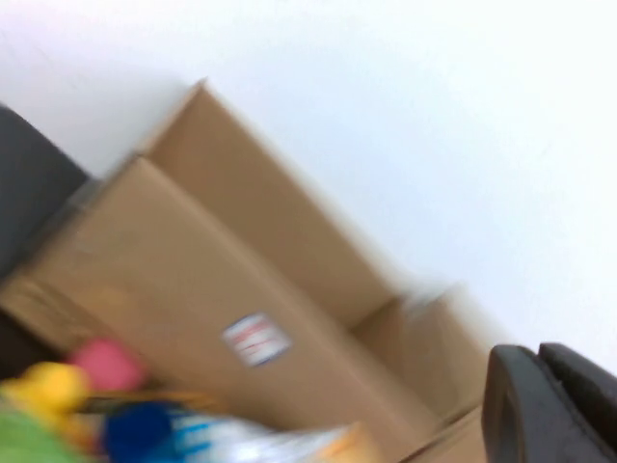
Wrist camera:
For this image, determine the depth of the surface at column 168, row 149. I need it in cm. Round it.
52

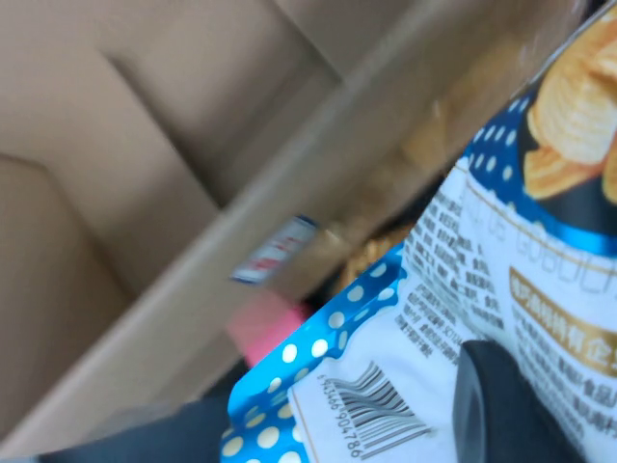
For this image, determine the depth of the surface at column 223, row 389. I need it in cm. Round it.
36

